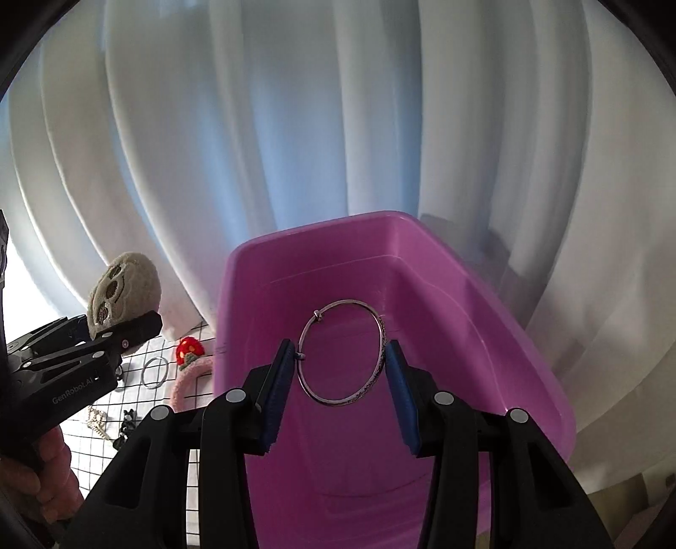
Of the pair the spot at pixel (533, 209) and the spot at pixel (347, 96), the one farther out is the spot at pixel (347, 96).
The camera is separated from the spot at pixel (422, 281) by 0.334 meters.
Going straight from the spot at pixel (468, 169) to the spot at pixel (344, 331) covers 0.321 meters.
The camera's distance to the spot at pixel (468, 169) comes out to 0.308 meters.
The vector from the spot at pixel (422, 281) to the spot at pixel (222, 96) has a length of 0.343 meters.
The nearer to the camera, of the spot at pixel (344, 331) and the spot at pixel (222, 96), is the spot at pixel (222, 96).
